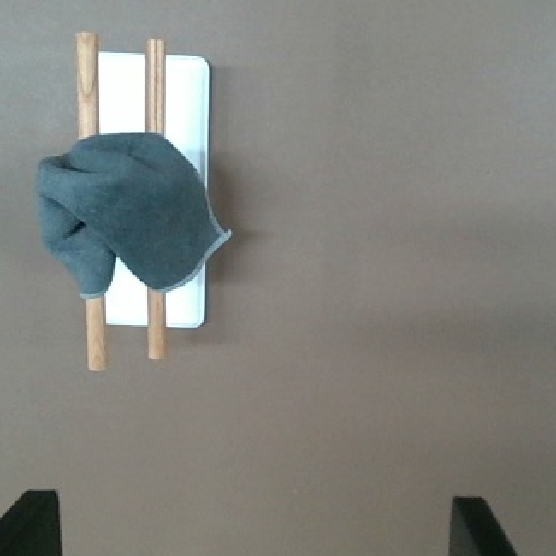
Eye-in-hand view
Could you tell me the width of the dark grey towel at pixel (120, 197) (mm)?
Best guess: 115 millimetres.
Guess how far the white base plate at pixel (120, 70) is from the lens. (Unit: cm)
It's 56.9 centimetres away.
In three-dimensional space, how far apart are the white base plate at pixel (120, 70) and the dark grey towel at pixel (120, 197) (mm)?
About 189 millimetres, straight-line.
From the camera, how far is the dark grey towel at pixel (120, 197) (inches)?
Roughly 17.1 inches from the viewpoint.
